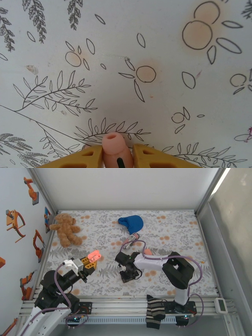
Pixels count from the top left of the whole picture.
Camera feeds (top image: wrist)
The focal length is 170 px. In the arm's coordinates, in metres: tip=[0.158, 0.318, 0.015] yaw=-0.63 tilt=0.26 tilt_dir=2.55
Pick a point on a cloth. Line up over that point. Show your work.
Cloth: pixel (150, 42)
Spot straight below the gripper: (118, 153)
Offset right in the image ≈ 0.012 m
Offset up in the image ≈ 0.061 m
Image right, in the arm's axes = (cos(yaw), sin(yaw)) = (cos(-0.63), sin(-0.63)) = (0.808, -0.589)
Image up, in the arm's axes = (-sin(yaw), cos(yaw)) = (0.589, 0.808)
Move = offset right × image right + offset up × image up = 0.012 × (0.808, -0.589) + 0.061 × (0.589, 0.808) = (0.046, 0.042) m
New position = tip + move = (0.158, 0.318) + (0.046, 0.042) = (0.204, 0.360) m
Distance to move = √(0.046² + 0.042²) = 0.062 m
Lined up to begin with (within 0.02 m)? 0.062 ≥ 0.02, so no
